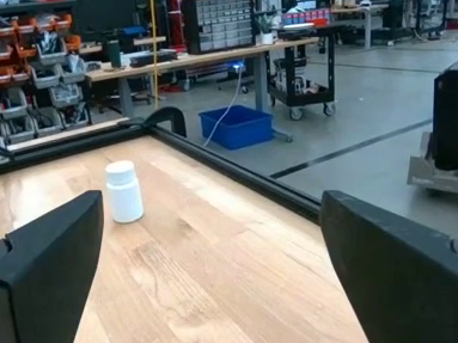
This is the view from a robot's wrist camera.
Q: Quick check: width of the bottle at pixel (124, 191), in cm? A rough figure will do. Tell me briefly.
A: Width-wise, the bottle at pixel (124, 191) comes in at 4 cm.
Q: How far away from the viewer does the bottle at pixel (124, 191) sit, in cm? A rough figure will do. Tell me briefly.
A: The range from the camera to the bottle at pixel (124, 191) is 47 cm.
